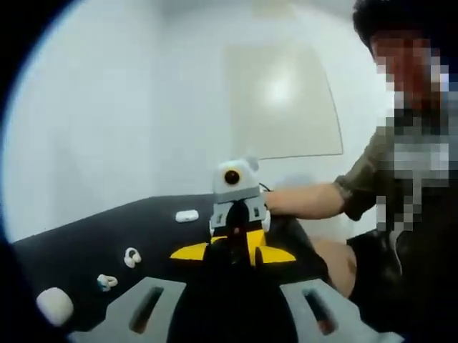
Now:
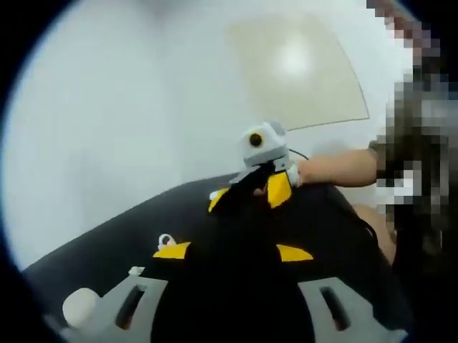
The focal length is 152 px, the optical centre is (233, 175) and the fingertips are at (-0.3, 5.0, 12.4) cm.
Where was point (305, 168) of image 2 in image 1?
[272, 200]
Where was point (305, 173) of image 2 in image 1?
[272, 205]
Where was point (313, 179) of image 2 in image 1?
[276, 210]
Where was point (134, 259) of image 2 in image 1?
[103, 267]
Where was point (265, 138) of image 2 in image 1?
[242, 177]
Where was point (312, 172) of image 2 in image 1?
[278, 205]
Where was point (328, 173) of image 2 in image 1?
[293, 206]
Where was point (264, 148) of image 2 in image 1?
[239, 187]
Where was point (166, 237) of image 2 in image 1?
[132, 251]
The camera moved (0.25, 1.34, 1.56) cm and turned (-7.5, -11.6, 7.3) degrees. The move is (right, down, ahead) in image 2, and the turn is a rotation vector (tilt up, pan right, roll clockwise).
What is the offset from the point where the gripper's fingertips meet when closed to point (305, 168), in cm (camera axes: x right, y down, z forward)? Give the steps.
In image 1: (272, 200)
Lens distortion: small
Without the rotation = (272, 200) rotated by (7.5, 11.6, -7.3) degrees = (308, 173)
Shift in y = 173 - 168 = 5 px, too small to triangulate
Estimated depth ~ 29.0 cm
Right of the camera ~ 15.0 cm
Down from the camera ~ -1.5 cm
From the fingertips = (right, down, depth) - fingertips = (15.0, -1.5, 29.0) - (-0.3, 5.0, 12.4) = (15.3, -6.5, 16.6) cm
Between the fingers? no
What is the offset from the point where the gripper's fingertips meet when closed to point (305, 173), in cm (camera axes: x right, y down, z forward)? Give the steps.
In image 1: (272, 205)
Lens distortion: small
Without the rotation = (272, 205) rotated by (7.5, 11.6, -7.3) degrees = (309, 179)
Shift in y = 179 - 173 = 6 px, too small to triangulate
Estimated depth ~ 28.9 cm
Right of the camera ~ 14.9 cm
Down from the camera ~ -0.4 cm
From the fingertips = (right, down, depth) - fingertips = (14.9, -0.4, 28.9) - (-0.3, 5.0, 12.4) = (15.2, -5.4, 16.5) cm
Between the fingers? no
